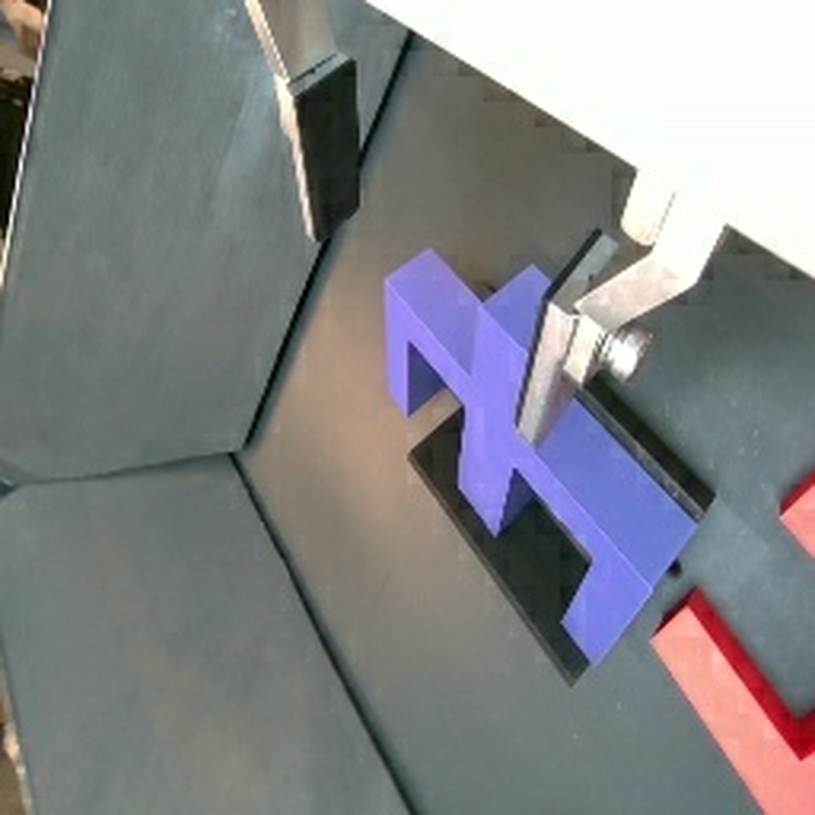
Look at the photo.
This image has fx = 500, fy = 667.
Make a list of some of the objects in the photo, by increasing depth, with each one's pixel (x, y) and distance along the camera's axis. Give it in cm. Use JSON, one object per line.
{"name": "red plastic block", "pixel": [797, 510], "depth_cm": 18.2}
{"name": "red plastic block", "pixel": [772, 749], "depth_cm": 18.7}
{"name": "purple plastic block", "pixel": [440, 335], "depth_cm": 22.9}
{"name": "black plastic base", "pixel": [536, 561], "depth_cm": 25.1}

